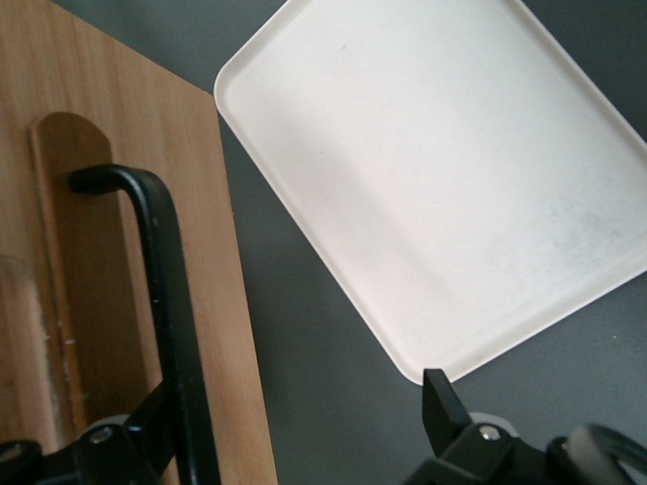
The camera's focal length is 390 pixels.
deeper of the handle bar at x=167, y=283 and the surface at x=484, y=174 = The surface at x=484, y=174
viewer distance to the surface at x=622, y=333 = 31.9 cm
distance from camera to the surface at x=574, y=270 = 32.5 cm
